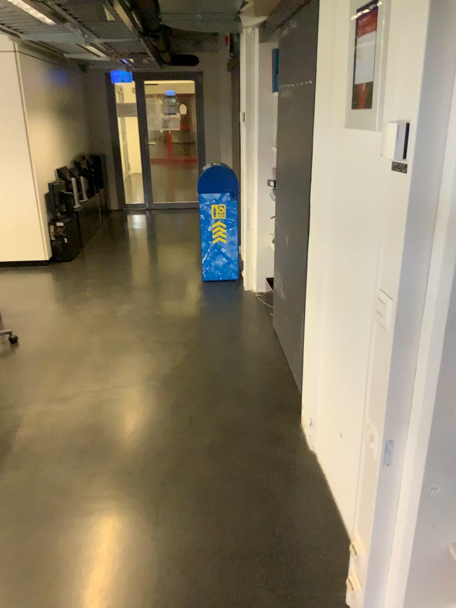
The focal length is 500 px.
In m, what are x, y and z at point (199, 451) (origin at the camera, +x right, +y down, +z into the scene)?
(-0.13, 0.75, 2.45)

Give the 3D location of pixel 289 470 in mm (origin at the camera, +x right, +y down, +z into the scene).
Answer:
(286, 789, 2303)

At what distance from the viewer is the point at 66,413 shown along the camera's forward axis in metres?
2.77

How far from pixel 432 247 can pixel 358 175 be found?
604 mm

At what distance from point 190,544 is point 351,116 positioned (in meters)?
1.66

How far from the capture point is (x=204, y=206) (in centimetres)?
463

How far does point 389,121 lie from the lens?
1.32 meters

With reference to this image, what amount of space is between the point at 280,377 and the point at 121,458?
3.72 feet

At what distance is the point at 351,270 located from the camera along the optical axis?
1.74m

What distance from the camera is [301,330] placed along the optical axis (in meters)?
2.69

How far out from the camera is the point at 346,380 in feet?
6.10

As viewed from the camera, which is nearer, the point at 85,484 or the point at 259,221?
the point at 85,484

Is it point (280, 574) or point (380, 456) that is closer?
point (380, 456)

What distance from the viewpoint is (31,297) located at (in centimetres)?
445

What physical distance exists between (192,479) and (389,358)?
4.35 feet

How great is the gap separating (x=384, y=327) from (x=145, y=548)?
1.30 meters

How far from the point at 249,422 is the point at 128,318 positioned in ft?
5.53

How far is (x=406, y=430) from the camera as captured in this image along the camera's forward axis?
1284 millimetres

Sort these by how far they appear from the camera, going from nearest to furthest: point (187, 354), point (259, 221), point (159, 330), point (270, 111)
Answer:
point (187, 354) < point (159, 330) < point (270, 111) < point (259, 221)

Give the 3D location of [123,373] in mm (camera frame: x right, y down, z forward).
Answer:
(-655, 478, 3193)

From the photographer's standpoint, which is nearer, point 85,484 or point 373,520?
point 373,520

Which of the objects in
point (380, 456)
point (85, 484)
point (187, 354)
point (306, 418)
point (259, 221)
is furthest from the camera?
point (259, 221)

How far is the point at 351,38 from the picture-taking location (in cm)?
162
